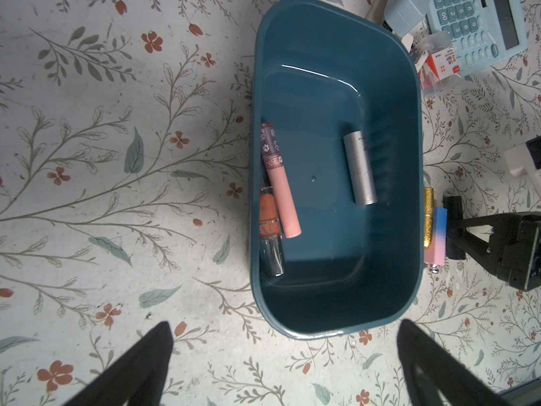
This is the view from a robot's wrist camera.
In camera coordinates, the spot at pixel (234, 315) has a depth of 21.2 cm.
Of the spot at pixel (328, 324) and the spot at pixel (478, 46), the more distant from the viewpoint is the spot at pixel (478, 46).
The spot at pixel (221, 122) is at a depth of 21.5 cm.
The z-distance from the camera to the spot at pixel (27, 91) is 17.2 cm.
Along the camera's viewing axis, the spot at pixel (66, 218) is 17.6 cm out.
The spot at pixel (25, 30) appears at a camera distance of 17.3 cm.
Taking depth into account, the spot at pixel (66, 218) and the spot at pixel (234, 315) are 15.0 cm apart.
